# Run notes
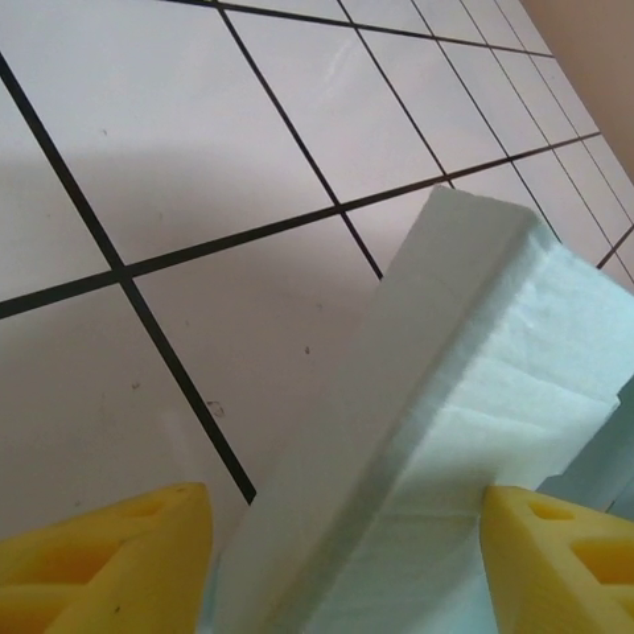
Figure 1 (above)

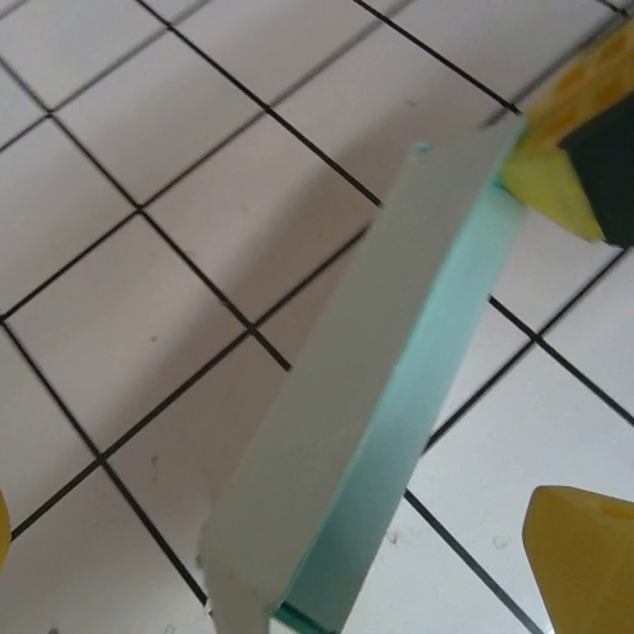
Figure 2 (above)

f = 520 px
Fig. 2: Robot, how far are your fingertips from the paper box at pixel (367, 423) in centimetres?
~3.5 cm
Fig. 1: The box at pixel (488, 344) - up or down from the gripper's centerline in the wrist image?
up
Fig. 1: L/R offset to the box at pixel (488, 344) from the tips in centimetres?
2.0 cm to the right
